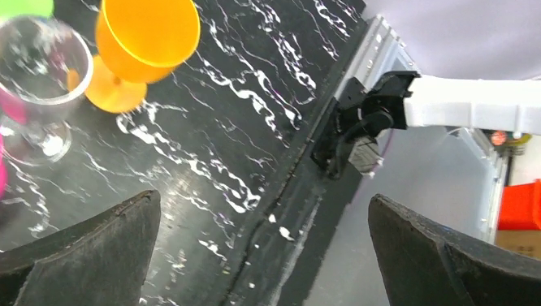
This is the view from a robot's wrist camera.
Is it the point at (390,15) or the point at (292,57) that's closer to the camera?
point at (292,57)
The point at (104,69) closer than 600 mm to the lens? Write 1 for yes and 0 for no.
1
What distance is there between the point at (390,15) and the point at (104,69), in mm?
596
